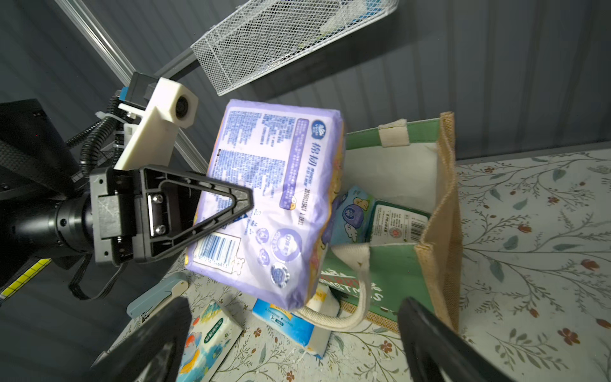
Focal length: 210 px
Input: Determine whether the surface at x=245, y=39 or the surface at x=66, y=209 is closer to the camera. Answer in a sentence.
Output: Comparing the surface at x=245, y=39 and the surface at x=66, y=209, the smaller distance from the camera belongs to the surface at x=66, y=209.
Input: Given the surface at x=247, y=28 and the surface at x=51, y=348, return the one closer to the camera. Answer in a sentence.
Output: Of the surface at x=247, y=28 and the surface at x=51, y=348, the one in front from the camera's view is the surface at x=247, y=28.
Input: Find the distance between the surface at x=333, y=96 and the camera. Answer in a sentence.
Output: Looking through the camera, the surface at x=333, y=96 is about 53.9 centimetres away.
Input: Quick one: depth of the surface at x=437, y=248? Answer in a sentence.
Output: The z-distance from the camera to the surface at x=437, y=248 is 19.2 centimetres.
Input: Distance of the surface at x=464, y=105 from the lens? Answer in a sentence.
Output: The camera sees the surface at x=464, y=105 at a depth of 44.0 centimetres.
